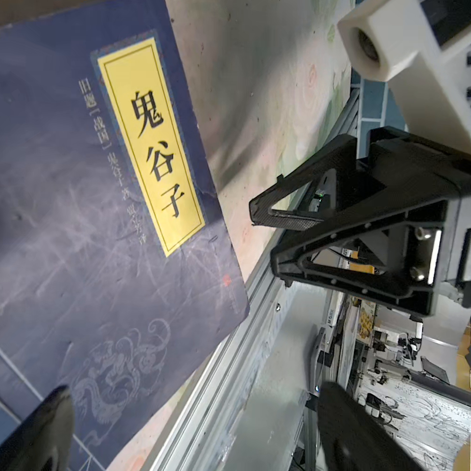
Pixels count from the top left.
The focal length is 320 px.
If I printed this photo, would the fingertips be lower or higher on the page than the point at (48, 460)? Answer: higher
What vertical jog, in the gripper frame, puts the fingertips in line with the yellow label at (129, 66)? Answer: up by 8.0 centimetres
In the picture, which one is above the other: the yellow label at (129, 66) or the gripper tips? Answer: the yellow label at (129, 66)
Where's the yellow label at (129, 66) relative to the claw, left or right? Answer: left
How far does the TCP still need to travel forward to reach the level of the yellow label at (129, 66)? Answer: 7.3 centimetres
